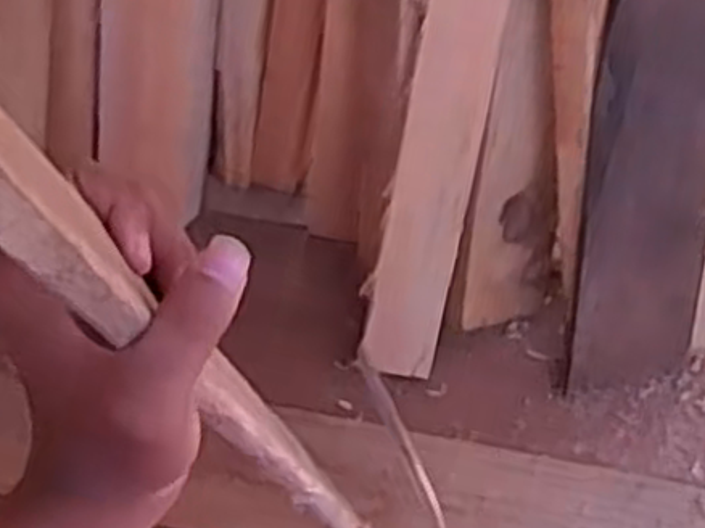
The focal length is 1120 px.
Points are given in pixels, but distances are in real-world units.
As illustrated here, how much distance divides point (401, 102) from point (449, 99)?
3.5 centimetres

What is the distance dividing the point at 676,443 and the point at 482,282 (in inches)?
7.38

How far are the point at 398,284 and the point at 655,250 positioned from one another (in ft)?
0.618

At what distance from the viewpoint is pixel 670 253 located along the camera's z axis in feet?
2.747

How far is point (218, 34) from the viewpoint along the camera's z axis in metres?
0.920

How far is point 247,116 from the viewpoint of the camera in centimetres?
96.2

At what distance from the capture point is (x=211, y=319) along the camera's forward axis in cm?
34.8

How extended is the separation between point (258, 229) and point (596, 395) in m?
0.317

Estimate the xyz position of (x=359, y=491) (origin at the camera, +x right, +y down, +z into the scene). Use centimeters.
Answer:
(0.5, 16.3, 81.4)

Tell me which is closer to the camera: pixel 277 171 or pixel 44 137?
pixel 44 137

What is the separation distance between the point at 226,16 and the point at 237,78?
5.5 cm

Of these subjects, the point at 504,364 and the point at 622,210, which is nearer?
the point at 622,210

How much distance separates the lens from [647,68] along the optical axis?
781mm

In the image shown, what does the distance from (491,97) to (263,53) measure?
0.219 meters

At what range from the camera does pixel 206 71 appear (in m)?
0.916

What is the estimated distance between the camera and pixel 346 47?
2.877 feet

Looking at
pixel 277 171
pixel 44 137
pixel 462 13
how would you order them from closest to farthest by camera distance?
pixel 462 13, pixel 44 137, pixel 277 171

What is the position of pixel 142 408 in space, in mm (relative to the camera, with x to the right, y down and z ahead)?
(-63, 43, 336)

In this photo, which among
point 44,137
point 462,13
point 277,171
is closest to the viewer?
point 462,13

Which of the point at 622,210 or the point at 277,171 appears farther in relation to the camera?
the point at 277,171

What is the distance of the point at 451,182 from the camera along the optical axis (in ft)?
2.710

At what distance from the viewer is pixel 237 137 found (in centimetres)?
97.6

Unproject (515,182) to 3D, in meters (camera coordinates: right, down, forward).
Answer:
(0.124, -0.062, 0.866)
